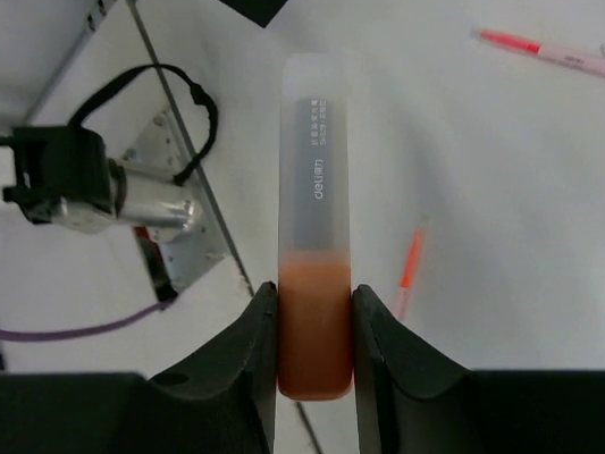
d(pixel (x=75, y=200), pixel (x=244, y=286)) (cm): 17
pixel (x=506, y=111) → pixel (x=167, y=116) length (cm): 37
foreground pick, pixel (x=585, y=170) vs pixel (x=75, y=200): pixel (x=585, y=170)
pixel (x=244, y=286) distance to camera (cm): 44
pixel (x=112, y=293) range from camera (cm): 57
depth of pixel (x=181, y=345) (cm): 49
pixel (x=506, y=111) or pixel (x=167, y=116) farther away: pixel (x=167, y=116)
